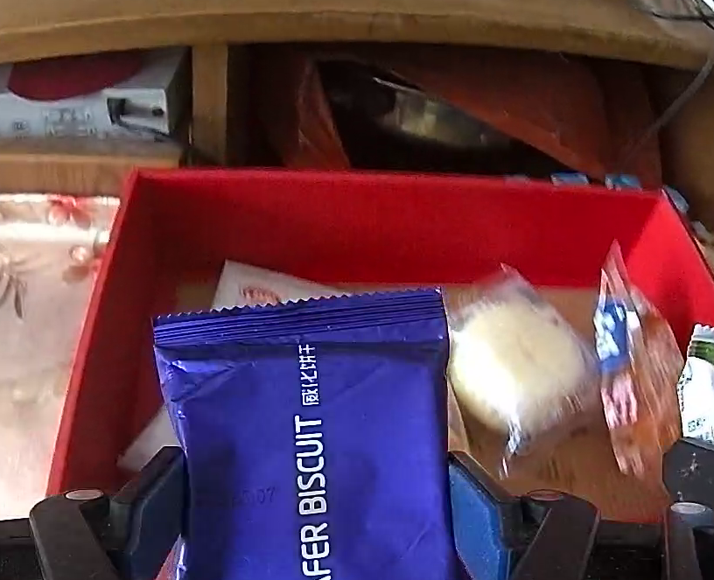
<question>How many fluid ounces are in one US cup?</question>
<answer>8 fluid ounces</answer>
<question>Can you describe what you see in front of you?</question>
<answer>I see a red open box holding several wrapped snacks, including a round pale one in clear plastic. A shiny blue-purple biscuit packet is between my gripper's jaws. Behind the box is a wooden shelf with some items stored in it.</answer>
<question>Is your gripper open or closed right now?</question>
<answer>My gripper is open wide, with its jaws on either side of a packet.</answer>
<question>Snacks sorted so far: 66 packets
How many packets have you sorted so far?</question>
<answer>I have sorted 66 packets so far.</answer>
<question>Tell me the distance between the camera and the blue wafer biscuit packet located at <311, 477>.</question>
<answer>14.0 cm.</answer>
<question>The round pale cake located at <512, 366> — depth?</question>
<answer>27.4 cm.</answer>
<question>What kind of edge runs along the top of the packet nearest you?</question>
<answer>A zigzag, serrated edge</answer>
